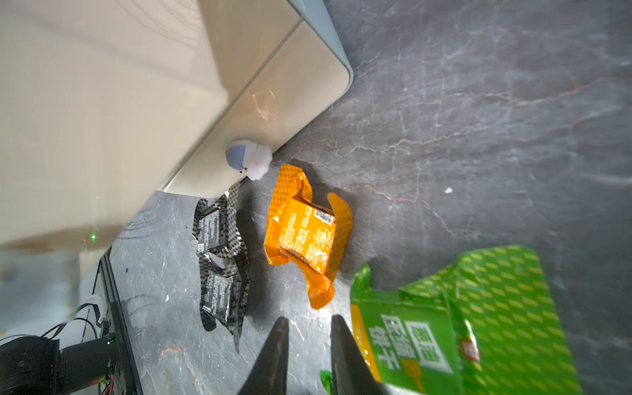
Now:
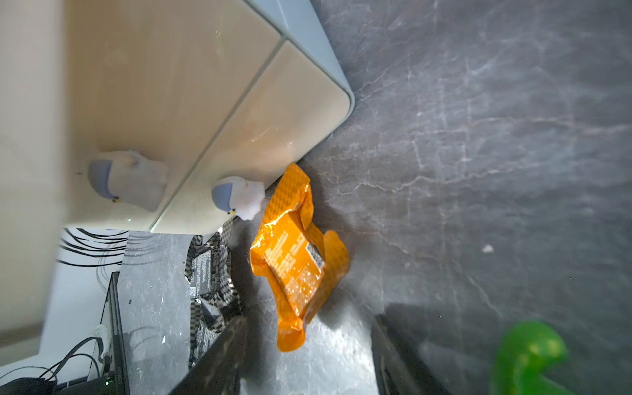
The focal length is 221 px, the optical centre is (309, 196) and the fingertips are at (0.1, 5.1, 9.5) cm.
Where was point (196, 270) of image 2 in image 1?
[203, 229]
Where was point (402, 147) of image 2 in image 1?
[390, 116]
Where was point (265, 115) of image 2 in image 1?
[278, 86]
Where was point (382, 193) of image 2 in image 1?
[373, 153]
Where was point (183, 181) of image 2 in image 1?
[198, 145]
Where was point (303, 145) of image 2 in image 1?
[307, 116]
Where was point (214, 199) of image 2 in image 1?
[228, 159]
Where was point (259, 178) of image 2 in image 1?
[267, 143]
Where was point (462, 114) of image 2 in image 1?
[437, 90]
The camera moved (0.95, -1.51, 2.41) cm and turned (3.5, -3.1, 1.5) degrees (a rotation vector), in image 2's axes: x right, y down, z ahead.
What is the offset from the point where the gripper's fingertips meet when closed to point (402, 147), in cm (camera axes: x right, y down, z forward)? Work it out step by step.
Match in image 1: (390, 116)
Lens distortion: small, but non-square pixels can throw off triangulation
Depth by eye: about 10.3 cm
Right of the camera: about 4.4 cm
Down from the camera: about -2.1 cm
From the fingertips = (right, down, depth) - fingertips = (4.4, -2.1, 10.3) - (0.1, 5.1, 9.5) = (4.3, -7.2, 0.8) cm
Between the fingers? no
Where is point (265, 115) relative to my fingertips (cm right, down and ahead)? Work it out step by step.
Match in image 1: (278, 86)
Lens distortion: small
With the camera's turn undone = (278, 86) rotated by (-3.5, 3.1, -1.5) degrees = (288, 104)
Disparity in x = 288 - 265 = 23 px
Pixels from centre = 288 - 309 = -21 px
Depth = (focal length * move right - pixels from centre * move ahead) / disparity = (221 * 0.95 - (-21) * 2.41) / 23 = (209.95 - (-50.61)) / 23 = 260.56 / 23 = 11.3 cm
Right of the camera: about -2.2 cm
Down from the camera: about -3.9 cm
From the fingertips = (right, down, depth) - fingertips = (-2.2, -3.9, 11.3) - (0.1, 5.1, 9.5) = (-2.3, -9.0, 1.8) cm
Between the fingers? no
